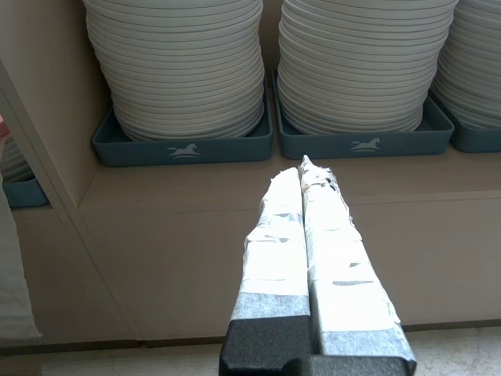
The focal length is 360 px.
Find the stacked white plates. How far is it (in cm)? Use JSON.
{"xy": [186, 67], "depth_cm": 44.1}
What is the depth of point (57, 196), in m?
0.439
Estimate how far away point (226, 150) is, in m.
0.504
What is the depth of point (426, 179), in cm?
48.9
